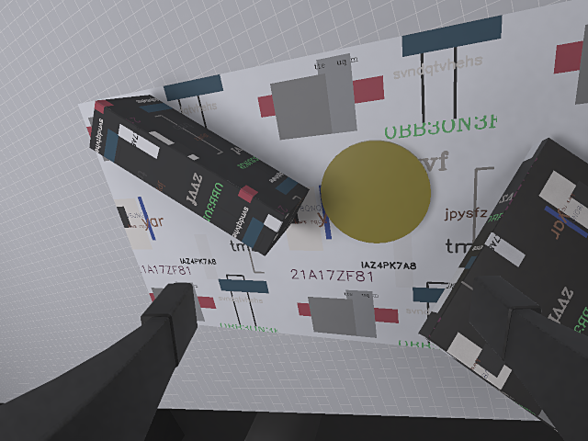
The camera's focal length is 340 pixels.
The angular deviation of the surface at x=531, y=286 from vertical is 51°.
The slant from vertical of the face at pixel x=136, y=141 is 90°.
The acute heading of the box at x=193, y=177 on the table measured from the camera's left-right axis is 26°.
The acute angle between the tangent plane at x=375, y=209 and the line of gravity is 90°.
